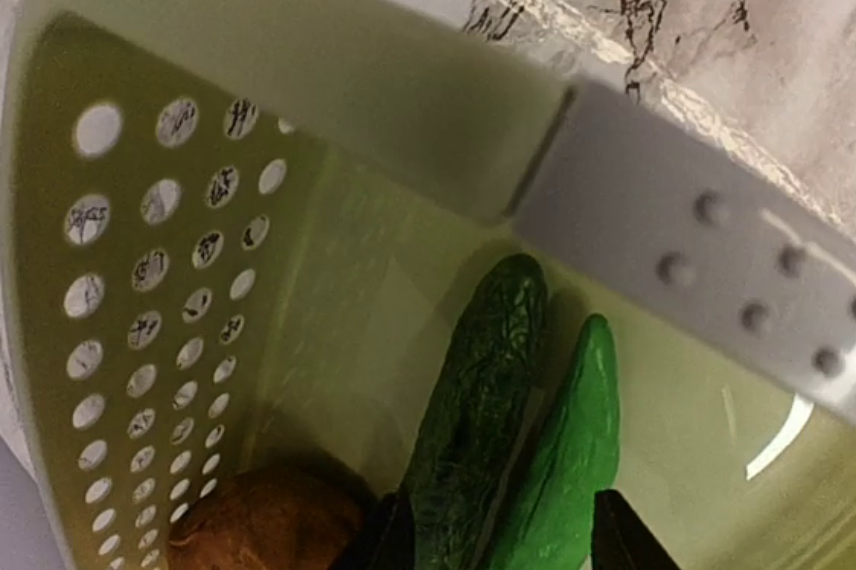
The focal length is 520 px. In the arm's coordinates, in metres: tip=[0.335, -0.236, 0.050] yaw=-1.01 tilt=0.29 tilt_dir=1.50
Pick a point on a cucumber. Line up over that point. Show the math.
Cucumber: at (475, 412)
Spot straight below the gripper: (525, 447)
Gap right in the image ≈ -0.010 m
Gap up in the image ≈ 0.012 m
Image right, in the arm's axes = (cos(yaw), sin(yaw)) = (cos(-1.01), sin(-1.01)) = (0.532, -0.847)
Image up, in the arm's axes = (-sin(yaw), cos(yaw)) = (0.847, 0.532)
Move = gap right × image right + gap up × image up = -0.010 × (0.532, -0.847) + 0.012 × (0.847, 0.532) = (0.005, 0.015) m
Target = tip + move = (0.335, -0.236) + (0.005, 0.015) = (0.340, -0.221) m
Distance to move = √(0.005² + 0.015²) = 0.016 m
Lined up before moving (within 0.02 m)? 0.016 < 0.02, so yes
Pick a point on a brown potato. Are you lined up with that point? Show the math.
Brown potato: at (262, 538)
Spot straight below the gripper: (525, 447)
Gap right in the image ≈ -0.069 m
Gap up in the image ≈ -0.032 m
Image right, in the arm's axes = (cos(yaw), sin(yaw)) = (cos(-1.01), sin(-1.01)) = (0.532, -0.847)
Image up, in the arm's axes = (-sin(yaw), cos(yaw)) = (0.847, 0.532)
Move = gap right × image right + gap up × image up = -0.069 × (0.532, -0.847) + (-0.032) × (0.847, 0.532) = (-0.064, 0.041) m
Target = tip + move = (0.335, -0.236) + (-0.064, 0.041) = (0.271, -0.195) m
Distance to move = √((-0.064)² + 0.041²) = 0.076 m
Lined up (within 0.02 m)? 0.076 ≥ 0.02, so no
